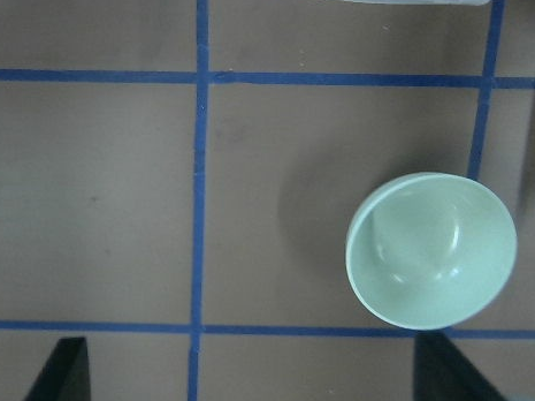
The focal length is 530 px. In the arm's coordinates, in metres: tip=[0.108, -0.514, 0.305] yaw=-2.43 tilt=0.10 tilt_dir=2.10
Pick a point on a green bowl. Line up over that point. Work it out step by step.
Green bowl: pixel (432, 240)
Spot straight below the gripper: (229, 153)
Error right in the picture ≈ 0.181 m
Error up in the picture ≈ -0.081 m
Picture right, in the arm's axes = (cos(yaw), sin(yaw)) = (cos(-2.43), sin(-2.43)) = (-0.757, -0.653)
Picture up, in the arm's axes = (-sin(yaw), cos(yaw)) = (0.653, -0.757)
Move = error right · picture right + error up · picture up = 0.181 · (-0.757, -0.653) + (-0.081) · (0.653, -0.757) = (-0.190, -0.057) m
Goal = tip + move = (0.108, -0.514) + (-0.190, -0.057) = (-0.082, -0.571) m
Length of the move = √((-0.190)² + (-0.057)²) = 0.198 m
Lined up before moving (within 0.02 m)? 0.198 ≥ 0.02, so no
